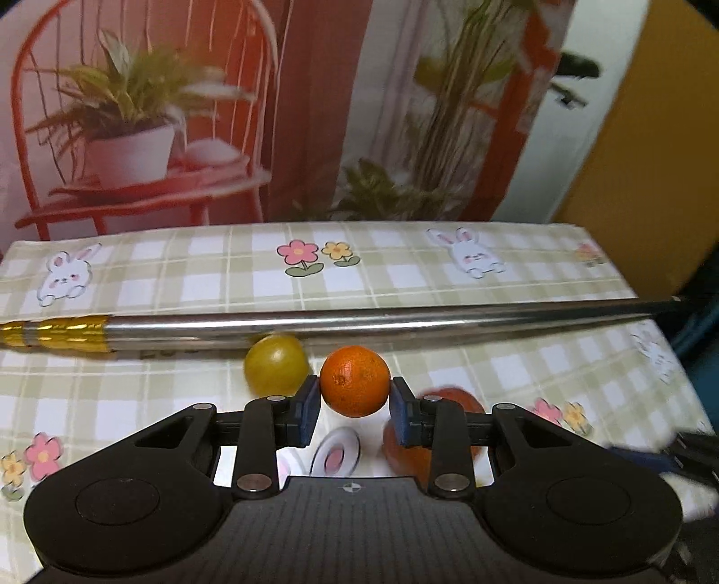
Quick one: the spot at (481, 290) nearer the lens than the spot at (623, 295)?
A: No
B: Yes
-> B
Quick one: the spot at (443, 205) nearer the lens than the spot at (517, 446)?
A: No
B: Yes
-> A
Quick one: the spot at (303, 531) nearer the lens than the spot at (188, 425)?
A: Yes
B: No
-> A
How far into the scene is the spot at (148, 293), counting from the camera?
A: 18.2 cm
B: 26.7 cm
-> B
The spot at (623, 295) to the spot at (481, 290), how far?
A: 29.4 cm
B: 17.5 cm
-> A
